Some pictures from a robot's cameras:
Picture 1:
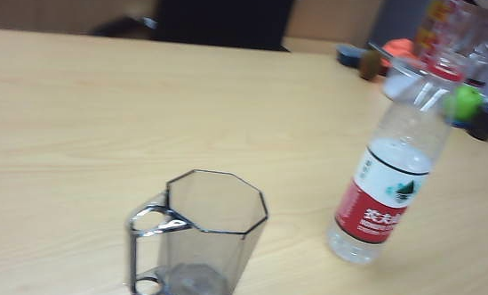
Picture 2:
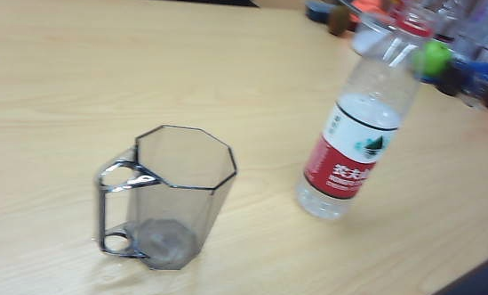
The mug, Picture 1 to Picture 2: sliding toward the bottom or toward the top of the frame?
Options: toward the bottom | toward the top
toward the top
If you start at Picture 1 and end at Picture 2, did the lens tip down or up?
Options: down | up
down
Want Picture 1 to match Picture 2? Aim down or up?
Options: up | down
down
